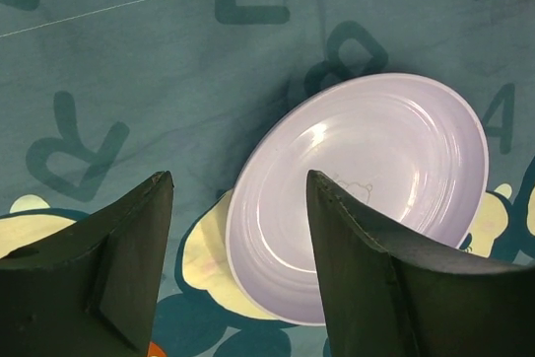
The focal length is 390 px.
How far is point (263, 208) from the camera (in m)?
0.265
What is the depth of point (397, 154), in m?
0.279
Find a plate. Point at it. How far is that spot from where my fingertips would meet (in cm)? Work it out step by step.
Where the fingertips would meet: pixel (238, 181), depth ≈ 14.9 cm
Plate: pixel (398, 138), depth ≈ 27.3 cm
Ahead = object depth - fingertip depth = 27.3 - 14.9 = 12.4 cm
Right of the fingertips ≈ 11.5 cm
Down from the fingertips ≈ -1.4 cm
Total distance = √(ahead² + right² + down²) = √(12.4² + 11.5² + (-1.4)²) = 17.0 cm
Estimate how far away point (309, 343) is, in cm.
33.8
